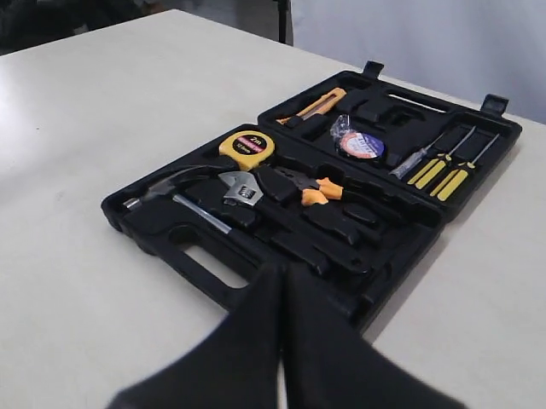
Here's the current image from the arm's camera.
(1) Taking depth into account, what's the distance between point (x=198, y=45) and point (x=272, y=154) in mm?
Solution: Around 441 mm.
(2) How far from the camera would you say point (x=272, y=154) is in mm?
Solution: Around 485 mm.
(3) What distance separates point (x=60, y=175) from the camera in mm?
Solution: Around 479 mm.
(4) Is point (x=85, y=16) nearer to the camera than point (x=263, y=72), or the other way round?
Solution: Point (x=263, y=72).
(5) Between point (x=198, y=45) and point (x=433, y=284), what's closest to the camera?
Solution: Point (x=433, y=284).
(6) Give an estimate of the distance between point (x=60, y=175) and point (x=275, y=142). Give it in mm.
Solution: Around 248 mm.
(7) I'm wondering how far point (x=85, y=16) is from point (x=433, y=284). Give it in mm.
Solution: Around 1354 mm.
